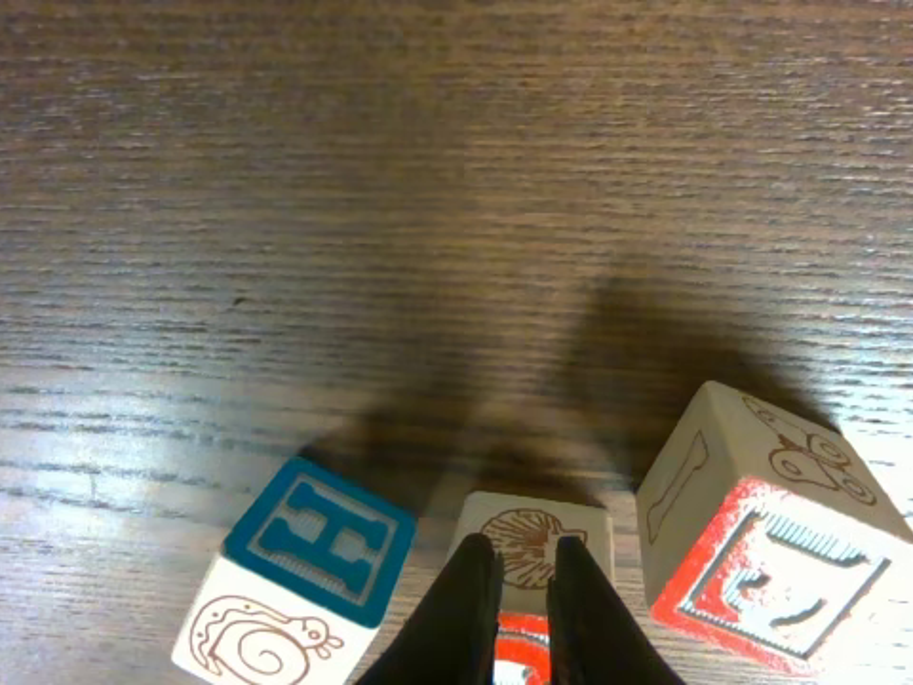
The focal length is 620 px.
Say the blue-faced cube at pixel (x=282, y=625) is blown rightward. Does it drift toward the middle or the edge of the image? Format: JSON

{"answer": "the middle"}

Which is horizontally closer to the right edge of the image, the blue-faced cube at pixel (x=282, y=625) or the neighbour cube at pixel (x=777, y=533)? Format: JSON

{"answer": "the neighbour cube"}

